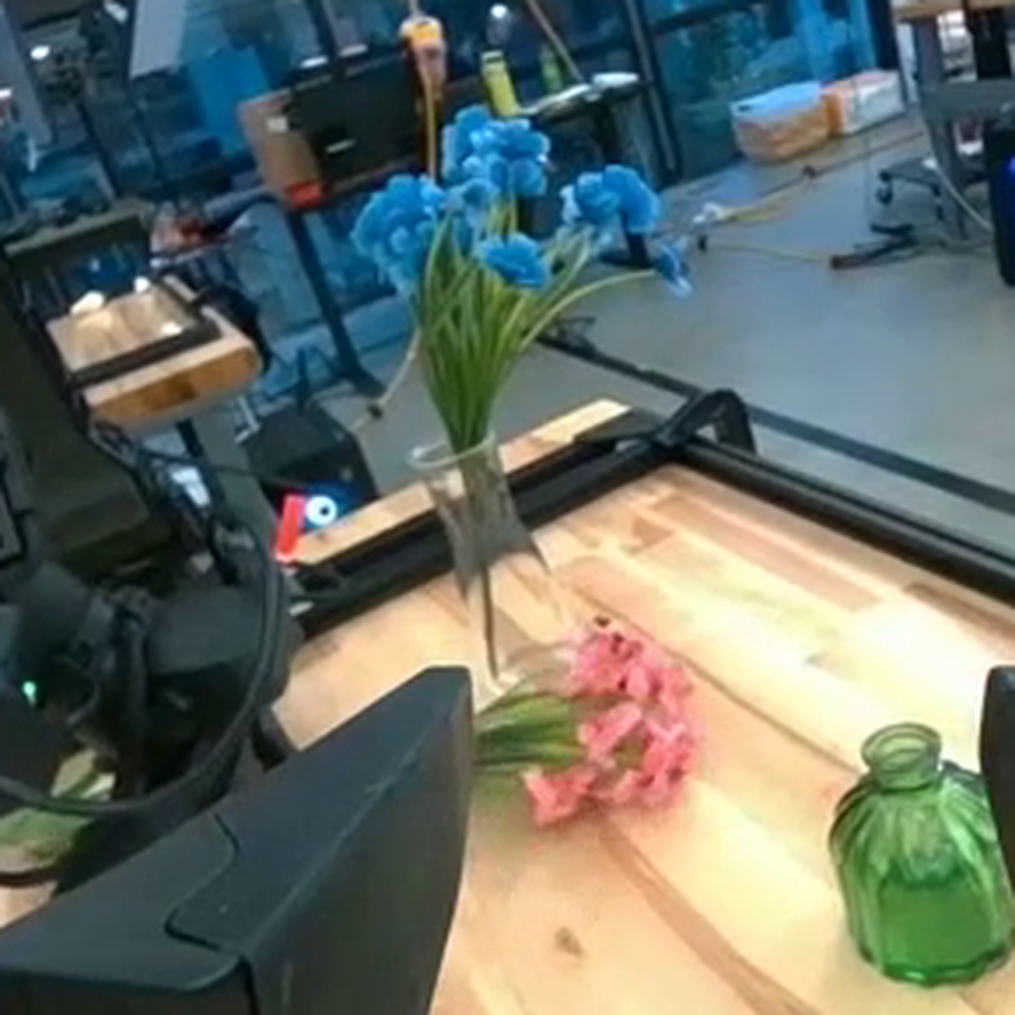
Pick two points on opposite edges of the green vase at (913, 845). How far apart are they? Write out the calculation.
Actual size ≈ 8.7 cm
Endpoints: (882, 732), (950, 981)
Size in the image = √((950 − 882)² + (981 − 732)²) = 258 px
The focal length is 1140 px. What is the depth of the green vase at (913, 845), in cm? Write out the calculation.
Distance = focal length × actual size / size in the image = 1140 × 8.7 / 258 = 38.4 cm
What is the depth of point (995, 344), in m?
3.169
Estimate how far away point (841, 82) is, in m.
5.052
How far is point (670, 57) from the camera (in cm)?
475.9
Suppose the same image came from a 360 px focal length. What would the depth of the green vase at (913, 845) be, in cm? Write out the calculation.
Distance = focal length × actual size / size in the image = 360 × 8.7 / 258 = 12.1 cm
